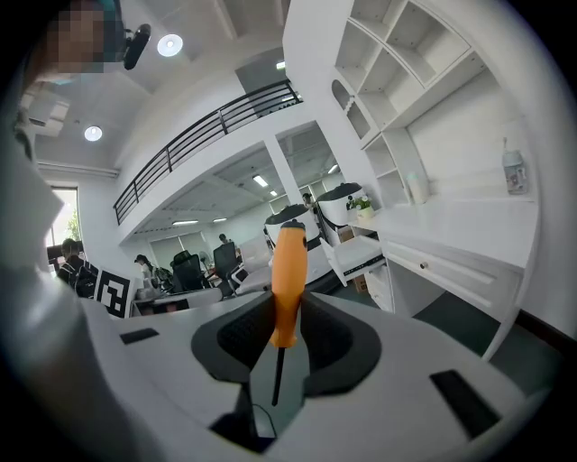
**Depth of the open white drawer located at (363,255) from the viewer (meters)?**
about 0.67 m

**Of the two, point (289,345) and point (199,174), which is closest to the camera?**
point (289,345)

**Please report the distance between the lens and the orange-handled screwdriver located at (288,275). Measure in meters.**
about 0.10 m

